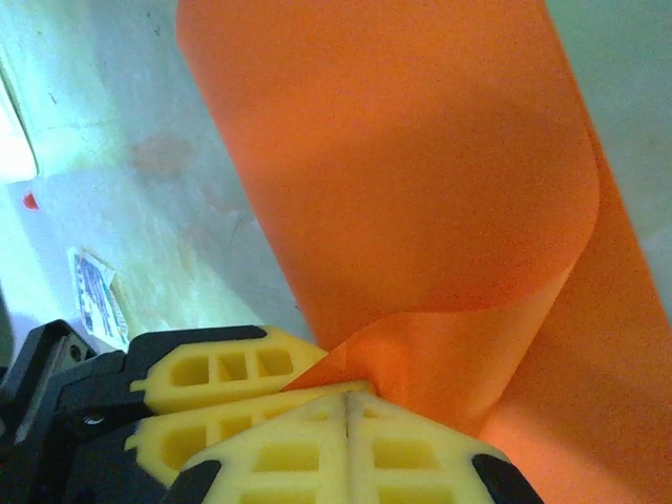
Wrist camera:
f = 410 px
### Is it the case that the surface at (141, 18) lies farther from the camera than the surface at (100, 127)? (yes/no)
No.

### distance camera the surface at (622, 183)
Tell me briefly.
The surface at (622, 183) has a depth from the camera of 0.061 m.

### Quick one: the surface at (13, 253) nearer the lens than the surface at (85, 161)? (yes/no)
No.

